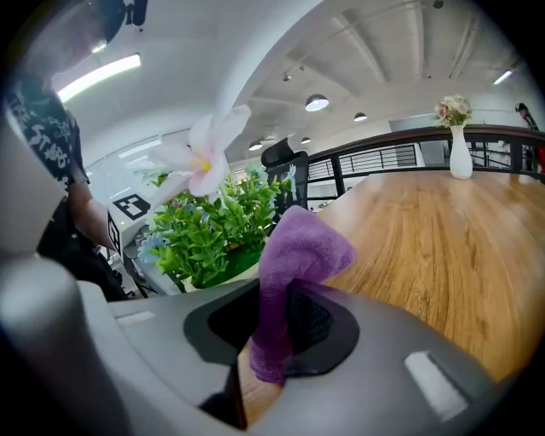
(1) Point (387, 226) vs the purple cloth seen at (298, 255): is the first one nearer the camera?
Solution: no
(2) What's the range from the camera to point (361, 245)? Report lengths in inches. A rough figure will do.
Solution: roughly 7 inches
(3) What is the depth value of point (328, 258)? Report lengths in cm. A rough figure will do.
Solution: roughly 10 centimetres
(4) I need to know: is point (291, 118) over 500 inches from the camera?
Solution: no
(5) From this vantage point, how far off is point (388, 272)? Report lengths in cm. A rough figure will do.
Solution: roughly 12 centimetres
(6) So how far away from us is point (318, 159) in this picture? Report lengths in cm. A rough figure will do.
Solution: roughly 101 centimetres
